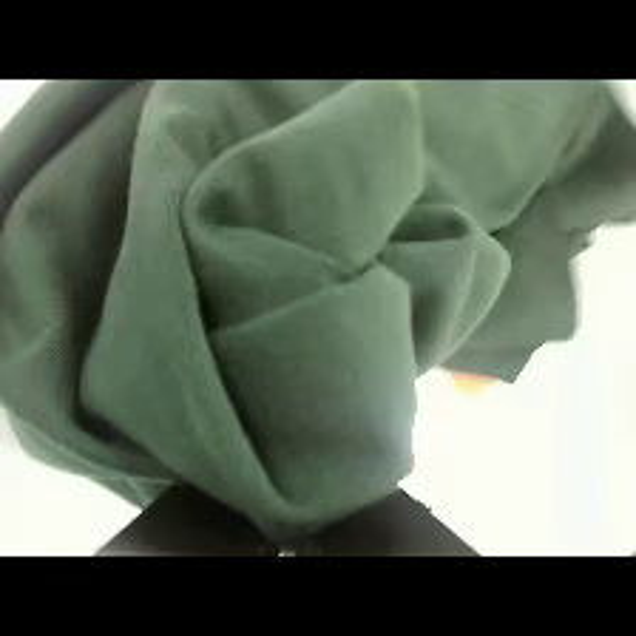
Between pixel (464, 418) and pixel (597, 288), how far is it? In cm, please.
13 centimeters

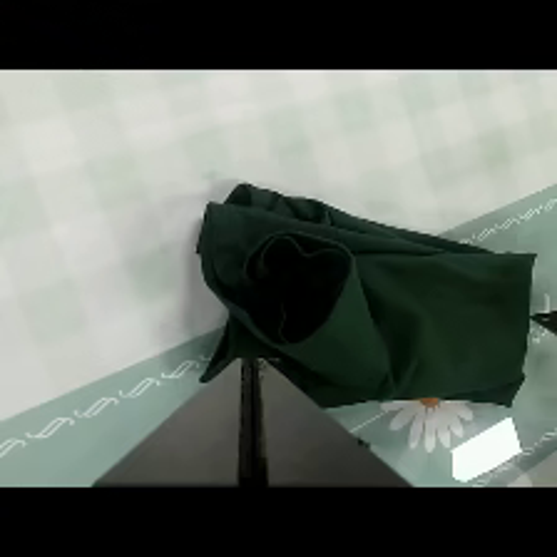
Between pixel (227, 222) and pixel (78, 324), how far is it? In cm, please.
13 centimeters

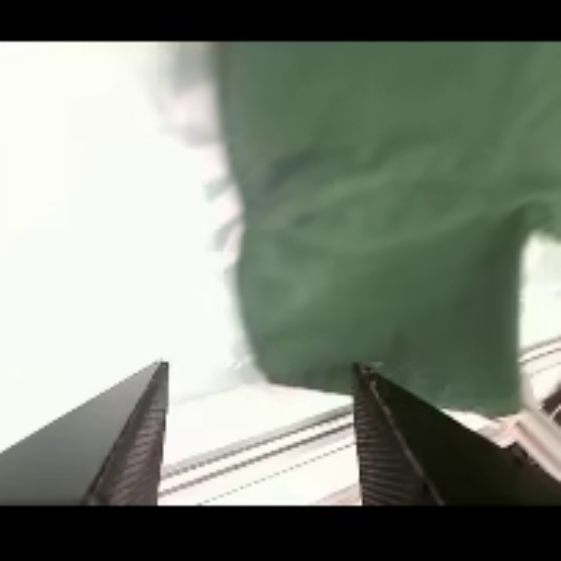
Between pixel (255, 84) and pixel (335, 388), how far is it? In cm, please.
20 centimeters

